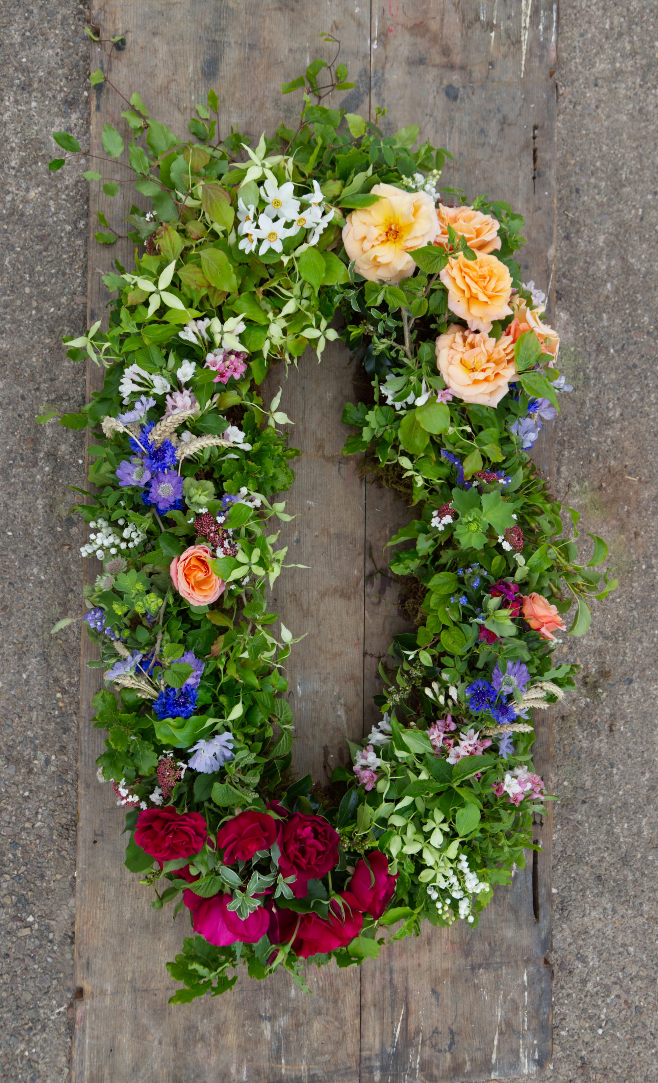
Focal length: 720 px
the floral wreath @ x=221, y=540 est. width - 50.3 centimeters
width (the peach rose @ x=390, y=233) - 9.8 centimeters
breadth of the white blossom cluster @ x=281, y=218 - 8.9 centimeters
